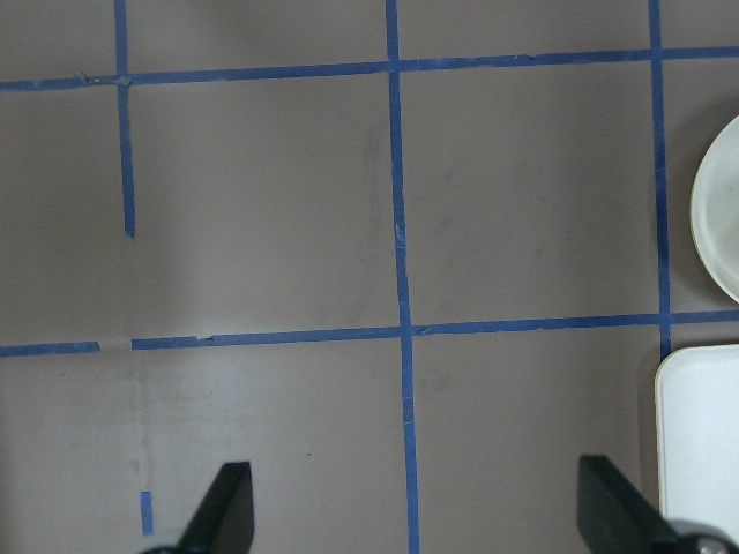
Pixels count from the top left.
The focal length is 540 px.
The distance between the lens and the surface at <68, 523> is 50.0 cm.
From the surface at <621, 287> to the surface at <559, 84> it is 19.2 cm.
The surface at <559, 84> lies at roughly 48.2 cm from the camera.
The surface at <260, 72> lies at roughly 48.2 cm from the camera.
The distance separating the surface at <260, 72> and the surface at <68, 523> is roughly 45.4 cm.
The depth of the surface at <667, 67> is 48.1 cm.
